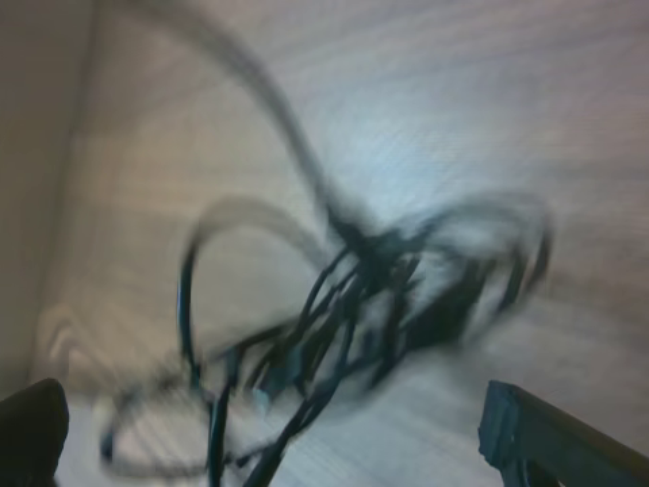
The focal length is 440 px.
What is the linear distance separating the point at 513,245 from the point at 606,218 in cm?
3.8

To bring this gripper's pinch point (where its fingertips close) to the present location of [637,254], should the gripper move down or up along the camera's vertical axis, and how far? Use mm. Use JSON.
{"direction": "up", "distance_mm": 30}

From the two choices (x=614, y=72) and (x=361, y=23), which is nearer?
(x=614, y=72)

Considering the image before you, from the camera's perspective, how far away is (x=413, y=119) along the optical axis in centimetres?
26.5

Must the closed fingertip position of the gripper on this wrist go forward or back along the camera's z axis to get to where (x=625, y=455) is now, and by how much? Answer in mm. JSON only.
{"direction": "back", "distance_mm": 26}

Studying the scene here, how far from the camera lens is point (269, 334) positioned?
0.327 metres

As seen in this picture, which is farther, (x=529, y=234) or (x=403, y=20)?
(x=403, y=20)

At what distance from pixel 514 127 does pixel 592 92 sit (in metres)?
0.034

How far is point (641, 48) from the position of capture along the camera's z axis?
0.637 feet

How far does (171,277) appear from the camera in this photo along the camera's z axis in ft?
1.435

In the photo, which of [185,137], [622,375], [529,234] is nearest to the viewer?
[622,375]

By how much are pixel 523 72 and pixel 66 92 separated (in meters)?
0.789

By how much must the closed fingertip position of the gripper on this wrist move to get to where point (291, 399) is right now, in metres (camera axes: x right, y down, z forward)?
(-0.014, 0.074, 0.209)

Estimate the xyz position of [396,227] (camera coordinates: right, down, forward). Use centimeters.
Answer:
(4.2, -0.9, 26.4)

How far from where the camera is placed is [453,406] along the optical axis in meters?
0.227

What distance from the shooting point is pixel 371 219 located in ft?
0.907

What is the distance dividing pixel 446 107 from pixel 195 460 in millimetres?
341

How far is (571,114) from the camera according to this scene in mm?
209

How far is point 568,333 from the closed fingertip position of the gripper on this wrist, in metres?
0.154

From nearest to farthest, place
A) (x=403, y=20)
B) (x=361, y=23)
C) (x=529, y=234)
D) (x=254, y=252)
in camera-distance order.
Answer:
(x=529, y=234) < (x=403, y=20) < (x=361, y=23) < (x=254, y=252)

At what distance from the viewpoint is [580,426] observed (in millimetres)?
77

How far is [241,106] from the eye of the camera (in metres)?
0.390

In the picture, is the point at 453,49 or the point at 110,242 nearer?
the point at 453,49

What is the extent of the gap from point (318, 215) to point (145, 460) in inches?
12.73

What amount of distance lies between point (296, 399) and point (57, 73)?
2.455ft

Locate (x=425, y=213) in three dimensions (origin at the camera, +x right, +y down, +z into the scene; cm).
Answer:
(5.5, -1.7, 25.2)

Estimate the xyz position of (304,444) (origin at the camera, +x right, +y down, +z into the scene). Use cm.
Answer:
(-1.3, 13.3, 28.9)
